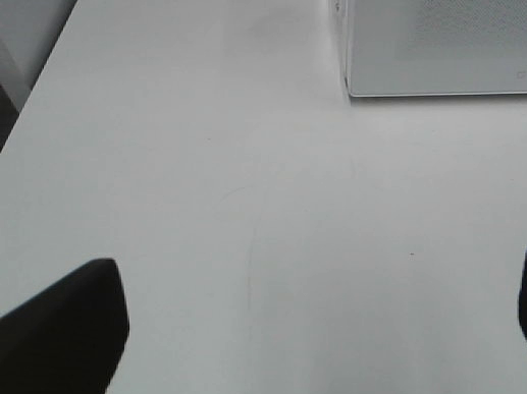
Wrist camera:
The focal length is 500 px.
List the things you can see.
Pale flat surface, grey boxy object, black gripper fingers
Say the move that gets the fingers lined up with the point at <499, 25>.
right 175 millimetres / up 39 millimetres
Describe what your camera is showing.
A mostly empty pale surface with part of a grey boxy object at the top right and your dark gripper fingers at the lower edges.
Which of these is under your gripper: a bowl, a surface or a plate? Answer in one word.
Surface
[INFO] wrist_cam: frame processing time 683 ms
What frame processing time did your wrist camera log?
The logged frame processing time was 683 ms.
